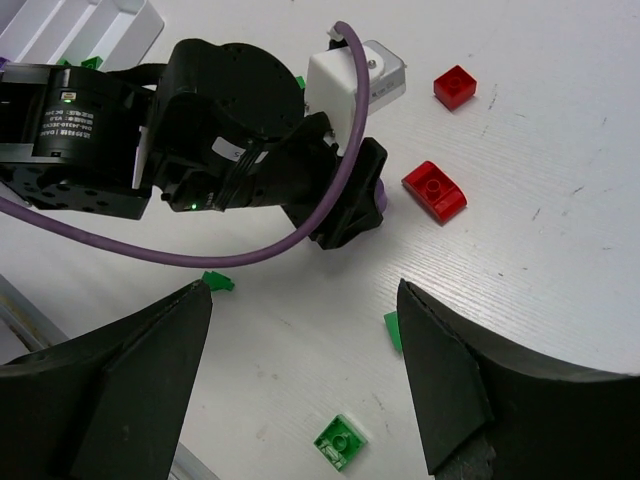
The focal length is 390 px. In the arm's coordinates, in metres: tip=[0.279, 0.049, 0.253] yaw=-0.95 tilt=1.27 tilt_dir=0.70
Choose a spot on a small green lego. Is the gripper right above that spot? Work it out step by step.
Small green lego: pixel (341, 442)
Where the gripper would land: (376, 353)
Gap right in the image ≈ -0.031 m
Gap up in the image ≈ -0.075 m
Image right, in the arm's axes = (cos(yaw), sin(yaw)) = (cos(-0.95), sin(-0.95)) = (0.582, -0.813)
Image up, in the arm's axes = (-sin(yaw), cos(yaw)) = (0.813, 0.582)
Move = gap right · image right + gap up · image up = -0.031 · (0.582, -0.813) + (-0.075) · (0.813, 0.582) = (-0.079, -0.018) m
Goal = tip + move = (0.279, 0.049) + (-0.079, -0.018) = (0.200, 0.031) m
Length of the move = √((-0.079)² + (-0.018)²) = 0.081 m
Lined up (within 0.02 m)? 0.081 ≥ 0.02, so no
